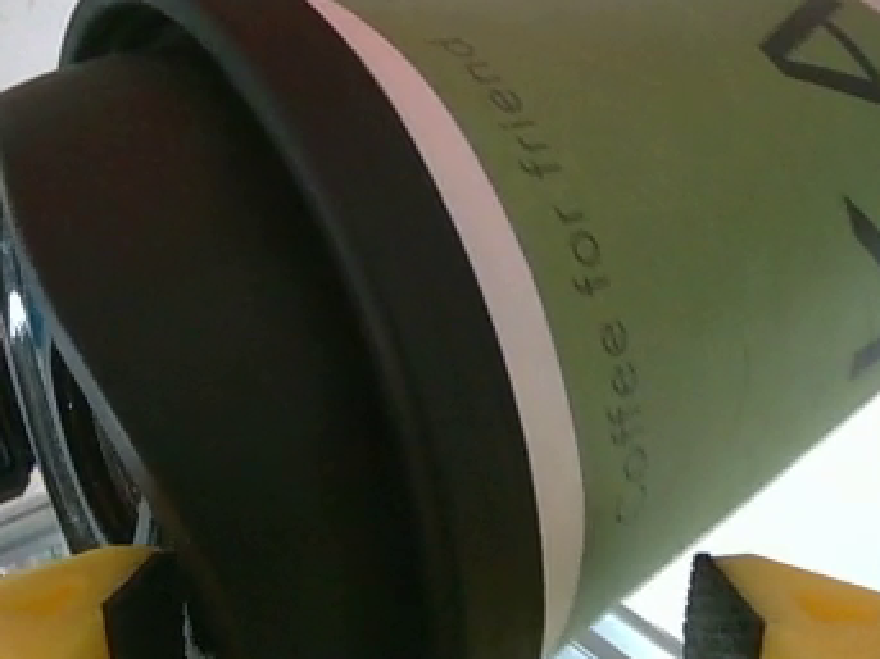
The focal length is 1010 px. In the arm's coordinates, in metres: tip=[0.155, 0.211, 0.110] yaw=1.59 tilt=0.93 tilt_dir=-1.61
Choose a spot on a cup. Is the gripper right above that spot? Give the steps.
Cup: at (683, 262)
Where the gripper would land: (435, 596)
Error right in the picture ≈ 0.005 m
Error up in the picture ≈ 0.029 m
Picture right, in the arm's axes = (cos(yaw), sin(yaw)) = (cos(1.59), sin(1.59)) = (-0.019, 1.000)
Picture up, in the arm's axes = (-sin(yaw), cos(yaw)) = (-1.000, -0.019)
Move = error right × picture right + error up × picture up = 0.005 × (-0.019, 1.000) + 0.029 × (-1.000, -0.019) = (-0.029, 0.004) m
Goal = tip + move = (0.155, 0.211) + (-0.029, 0.004) = (0.126, 0.215) m
Length of the move = √((-0.029)² + 0.004²) = 0.029 m
Lined up (within 0.02 m)? 0.029 ≥ 0.02, so no
